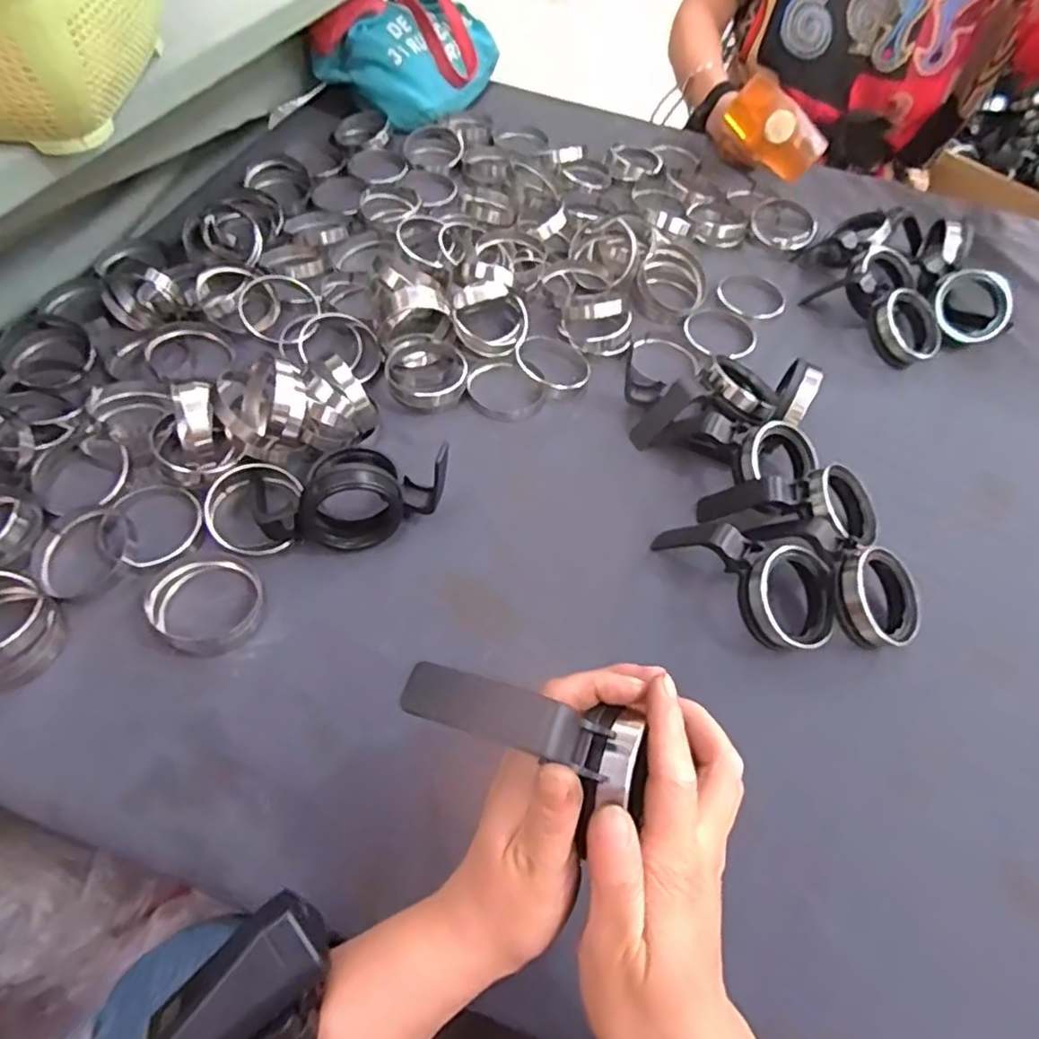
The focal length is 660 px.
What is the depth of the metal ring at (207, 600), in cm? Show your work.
Opposite edges: (141, 606), (264, 606)
Actual size ≈ 8.6 cm
Apparent size = 264 - 141 = 123 px
Distance from the camera = focal length * actual size / apparent size = 660 * 8.6 / 123 = 46.1 cm
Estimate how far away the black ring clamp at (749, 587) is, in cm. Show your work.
Opposite edges: (687, 526), (825, 644)
Actual size ≈ 13.4 cm
Apparent size = sqrt((825 - 687)^2 + (644 - 526)^2) = 182 px
Distance from the camera = focal length * actual size / apparent size = 660 * 13.4 / 182 = 48.6 cm
